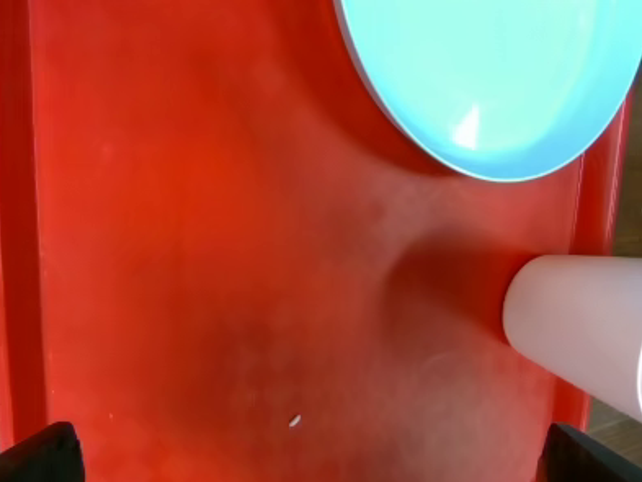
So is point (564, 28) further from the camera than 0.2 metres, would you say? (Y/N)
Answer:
Y.
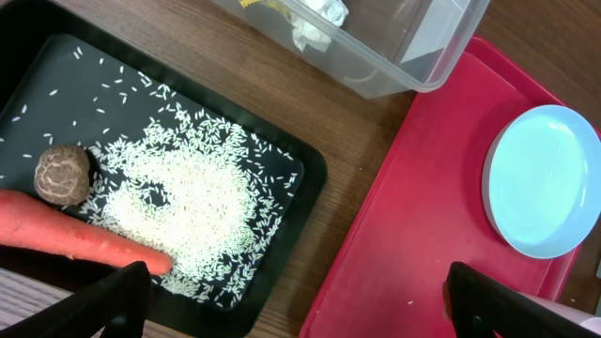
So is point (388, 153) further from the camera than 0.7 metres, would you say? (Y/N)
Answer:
N.
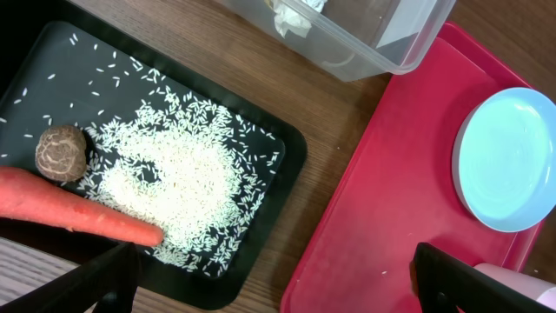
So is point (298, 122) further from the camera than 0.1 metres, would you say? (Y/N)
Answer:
Y.
